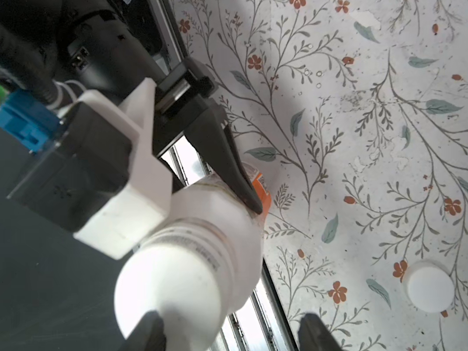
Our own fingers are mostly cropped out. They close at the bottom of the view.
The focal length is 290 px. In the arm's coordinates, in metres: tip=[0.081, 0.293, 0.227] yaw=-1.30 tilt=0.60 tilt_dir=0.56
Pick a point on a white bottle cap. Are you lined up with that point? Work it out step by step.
White bottle cap: at (175, 278)
Spot straight below the gripper: (273, 240)
Offset right in the image ≈ -0.023 m
Offset up in the image ≈ 0.013 m, after correcting for the viewing angle (in raw pixels, the point is below the landing spot)
Image right, in the arm's axes = (cos(yaw), sin(yaw)) = (cos(-1.30), sin(-1.30)) = (0.267, -0.964)
Image up, in the arm's axes = (-sin(yaw), cos(yaw)) = (0.964, 0.267)
Move = offset right · image right + offset up · image up = -0.023 · (0.267, -0.964) + 0.013 · (0.964, 0.267) = (0.006, 0.026) m
Goal = tip + move = (0.081, 0.293) + (0.006, 0.026) = (0.087, 0.319) m
Length of the move = √(0.006² + 0.026²) = 0.027 m
Lined up (within 0.02 m)? 0.027 ≥ 0.02, so no
